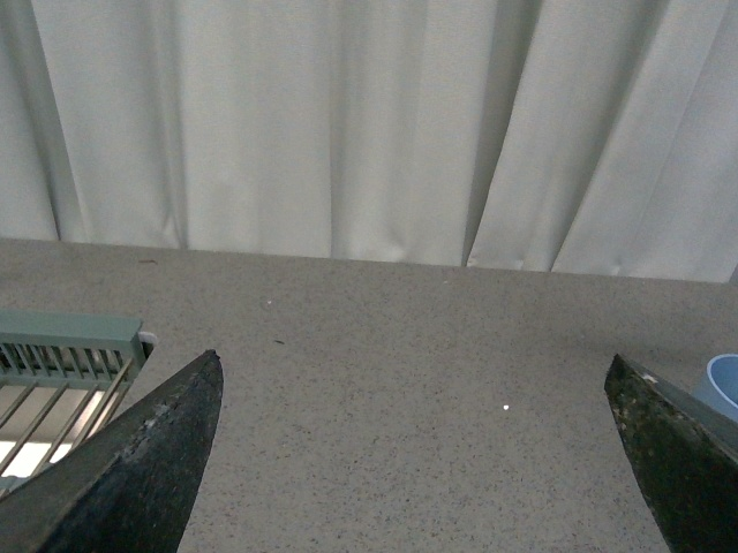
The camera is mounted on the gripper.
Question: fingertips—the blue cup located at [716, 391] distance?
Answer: 35.9 centimeters, roughly.

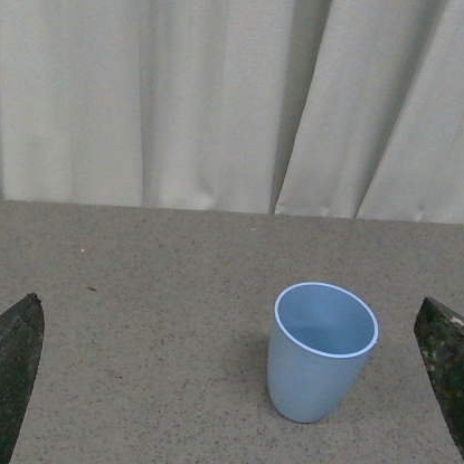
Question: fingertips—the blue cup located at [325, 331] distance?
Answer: 32.2 centimeters, roughly.

